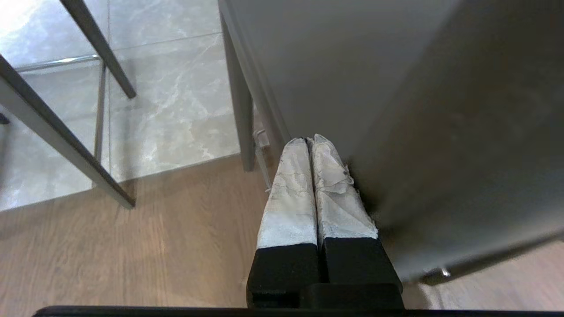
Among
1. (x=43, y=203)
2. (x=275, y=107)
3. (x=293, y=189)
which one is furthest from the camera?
(x=43, y=203)

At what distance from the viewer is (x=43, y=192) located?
2.617 ft

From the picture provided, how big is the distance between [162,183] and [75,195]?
239 millimetres

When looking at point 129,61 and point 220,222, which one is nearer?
point 220,222

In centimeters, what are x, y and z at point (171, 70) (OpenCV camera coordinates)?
(-42.4, -34.7, 107.7)

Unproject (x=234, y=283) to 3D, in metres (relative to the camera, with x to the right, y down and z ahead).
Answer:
(-0.121, 0.302, 0.704)

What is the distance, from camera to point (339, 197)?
9.9cm

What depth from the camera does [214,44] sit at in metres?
1.166

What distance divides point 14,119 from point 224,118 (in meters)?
0.683

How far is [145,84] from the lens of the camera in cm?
103.4

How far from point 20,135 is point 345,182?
1.167m

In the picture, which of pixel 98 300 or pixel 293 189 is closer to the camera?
pixel 293 189

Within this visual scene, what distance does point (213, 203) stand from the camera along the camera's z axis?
2.649 feet

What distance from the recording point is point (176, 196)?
81.3cm

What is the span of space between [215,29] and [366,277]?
4.341 feet

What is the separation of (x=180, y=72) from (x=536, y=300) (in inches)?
49.99

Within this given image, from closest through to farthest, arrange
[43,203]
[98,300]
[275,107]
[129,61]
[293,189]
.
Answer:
[293,189], [275,107], [98,300], [43,203], [129,61]

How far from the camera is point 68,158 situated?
0.562 metres

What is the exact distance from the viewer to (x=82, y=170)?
1.974 feet

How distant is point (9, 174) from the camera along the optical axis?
821 millimetres

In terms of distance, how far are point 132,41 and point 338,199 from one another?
52.48 inches

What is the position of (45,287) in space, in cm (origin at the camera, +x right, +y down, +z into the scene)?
(-57.1, 30.1, 67.6)

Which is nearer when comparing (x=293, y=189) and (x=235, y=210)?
(x=293, y=189)
